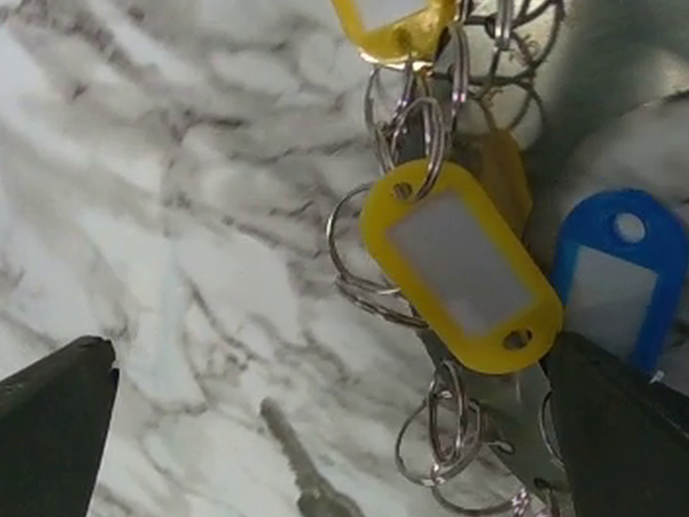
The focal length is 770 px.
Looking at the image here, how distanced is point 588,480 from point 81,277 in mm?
179

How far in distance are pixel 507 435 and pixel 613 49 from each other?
3.50 inches

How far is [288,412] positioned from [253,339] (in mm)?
24

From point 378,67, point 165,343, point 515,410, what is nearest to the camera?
point 378,67

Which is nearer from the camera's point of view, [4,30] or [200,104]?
[200,104]

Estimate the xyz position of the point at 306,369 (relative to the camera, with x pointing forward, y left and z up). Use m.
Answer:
(0.203, 0.010, -0.029)

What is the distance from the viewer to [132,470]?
295mm

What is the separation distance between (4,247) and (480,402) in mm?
183

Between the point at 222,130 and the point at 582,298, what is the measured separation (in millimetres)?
90

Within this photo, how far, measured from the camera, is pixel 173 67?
0.584 feet

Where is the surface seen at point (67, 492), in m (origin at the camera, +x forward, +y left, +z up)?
(0.125, 0.045, -0.038)

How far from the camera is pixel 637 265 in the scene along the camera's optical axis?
0.425ft

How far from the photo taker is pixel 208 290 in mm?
212

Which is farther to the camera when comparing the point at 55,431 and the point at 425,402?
the point at 425,402

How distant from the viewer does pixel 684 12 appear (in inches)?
4.33

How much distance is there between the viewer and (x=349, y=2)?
141 mm

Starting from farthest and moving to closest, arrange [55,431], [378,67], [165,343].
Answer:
[165,343]
[378,67]
[55,431]

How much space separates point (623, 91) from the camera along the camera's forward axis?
0.120m

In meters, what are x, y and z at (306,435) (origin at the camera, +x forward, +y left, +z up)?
(0.217, 0.011, -0.050)

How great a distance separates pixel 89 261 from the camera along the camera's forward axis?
0.241 meters

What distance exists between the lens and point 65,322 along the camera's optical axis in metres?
0.269

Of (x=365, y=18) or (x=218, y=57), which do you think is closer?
(x=365, y=18)

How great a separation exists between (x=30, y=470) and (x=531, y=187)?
9.3 cm
